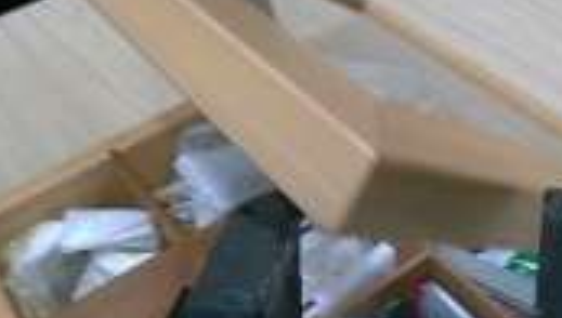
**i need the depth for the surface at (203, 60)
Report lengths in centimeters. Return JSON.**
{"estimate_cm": 11.0}

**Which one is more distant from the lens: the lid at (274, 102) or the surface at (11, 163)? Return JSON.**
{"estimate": "surface at (11, 163)"}

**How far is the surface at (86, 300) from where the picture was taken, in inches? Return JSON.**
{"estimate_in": 10.8}

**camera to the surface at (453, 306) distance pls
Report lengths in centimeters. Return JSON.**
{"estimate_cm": 24.4}

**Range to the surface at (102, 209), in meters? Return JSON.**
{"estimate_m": 0.340}

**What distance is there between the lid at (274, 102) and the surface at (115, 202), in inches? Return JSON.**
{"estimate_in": 10.3}

